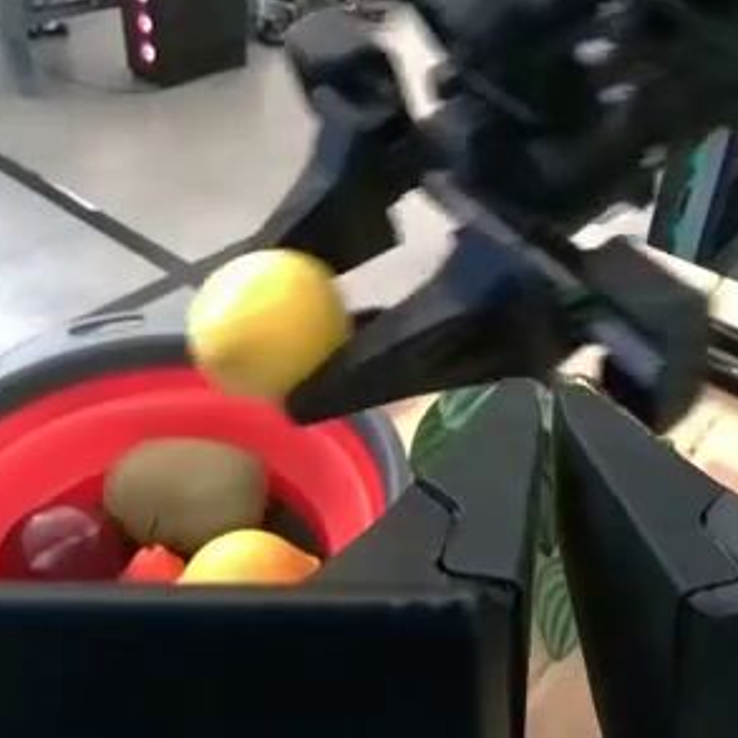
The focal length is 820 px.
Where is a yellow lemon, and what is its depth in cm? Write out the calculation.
Location: (268, 318)
Edge pixels: (208, 371), (326, 266)
Apparent size = √((326 - 208)² + (371 - 266)²) = 158 px
Real size ≈ 4.4 cm
Distance = focal length × real size / apparent size = 820 × 4.4 / 158 = 22.8 cm
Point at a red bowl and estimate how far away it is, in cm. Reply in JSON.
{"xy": [49, 449], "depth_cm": 35.6}
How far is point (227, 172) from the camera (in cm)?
280.9
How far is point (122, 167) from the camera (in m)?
2.77
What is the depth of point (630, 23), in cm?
24.9
